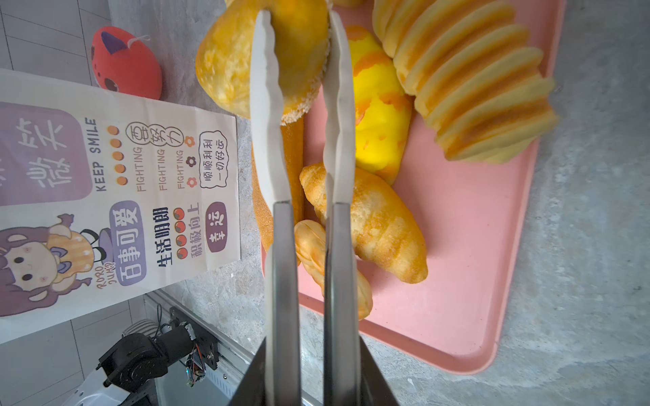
Where along the depth axis is the surface at (43, 196), counting from the camera, in mm?
192
Now find how far the surface at (53, 283) is from the surface at (222, 183). (in mm)
190
How far is the surface at (222, 183) from where the picture was taken, in mm?
328
